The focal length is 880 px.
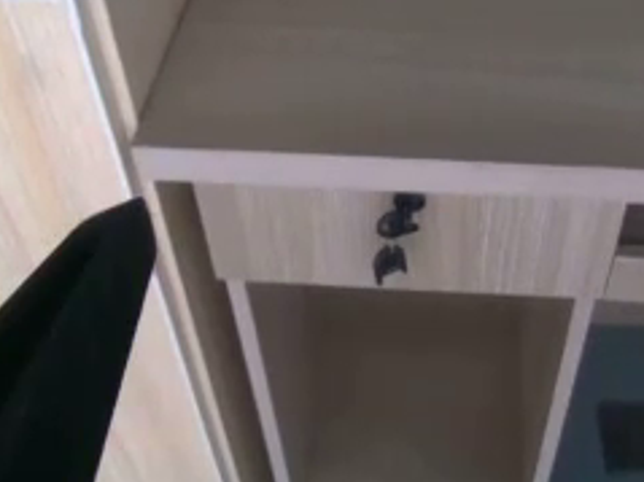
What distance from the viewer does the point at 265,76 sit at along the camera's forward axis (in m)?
0.580

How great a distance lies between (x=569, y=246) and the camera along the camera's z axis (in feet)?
1.905

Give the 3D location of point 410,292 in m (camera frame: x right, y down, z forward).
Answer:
(0.110, 0.064, 1.091)

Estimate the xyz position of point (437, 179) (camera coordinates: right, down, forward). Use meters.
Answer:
(0.069, -0.037, 0.529)

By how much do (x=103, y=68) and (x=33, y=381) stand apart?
0.442m

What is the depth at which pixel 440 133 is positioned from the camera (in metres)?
0.540

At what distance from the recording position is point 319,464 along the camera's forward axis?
0.965 meters

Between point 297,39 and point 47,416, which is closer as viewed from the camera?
point 47,416

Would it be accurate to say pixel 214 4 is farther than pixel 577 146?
Yes

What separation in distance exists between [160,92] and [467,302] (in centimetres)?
61.1

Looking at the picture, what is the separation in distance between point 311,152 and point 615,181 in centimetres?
18.3

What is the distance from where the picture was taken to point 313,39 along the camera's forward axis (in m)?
0.604

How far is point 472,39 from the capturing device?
23.54 inches

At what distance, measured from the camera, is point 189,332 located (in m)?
0.679

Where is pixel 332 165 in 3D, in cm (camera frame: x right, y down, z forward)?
(0.7, -4.5, 53.4)

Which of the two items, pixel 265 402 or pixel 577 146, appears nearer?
pixel 577 146

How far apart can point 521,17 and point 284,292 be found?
1.067 feet

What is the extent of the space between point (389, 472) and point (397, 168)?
1.703 feet

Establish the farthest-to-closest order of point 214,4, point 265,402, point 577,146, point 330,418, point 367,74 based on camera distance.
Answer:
point 330,418 > point 265,402 > point 214,4 > point 367,74 > point 577,146

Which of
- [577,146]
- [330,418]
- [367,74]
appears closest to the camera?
[577,146]

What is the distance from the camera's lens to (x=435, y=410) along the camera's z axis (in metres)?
0.996

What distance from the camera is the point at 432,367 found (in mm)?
1028

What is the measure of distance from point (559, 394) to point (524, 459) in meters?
0.196
